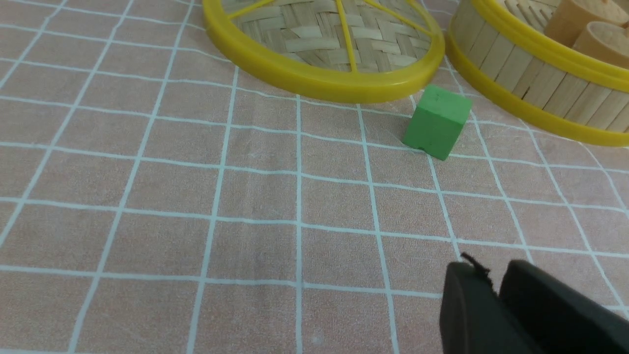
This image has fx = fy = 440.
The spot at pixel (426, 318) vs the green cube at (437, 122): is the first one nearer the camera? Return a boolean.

True

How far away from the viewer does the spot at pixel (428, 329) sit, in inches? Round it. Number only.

8

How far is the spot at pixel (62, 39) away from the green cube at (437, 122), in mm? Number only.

251

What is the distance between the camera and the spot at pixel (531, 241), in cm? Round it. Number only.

26

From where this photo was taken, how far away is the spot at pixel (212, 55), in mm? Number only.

316

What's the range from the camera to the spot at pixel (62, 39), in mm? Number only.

296

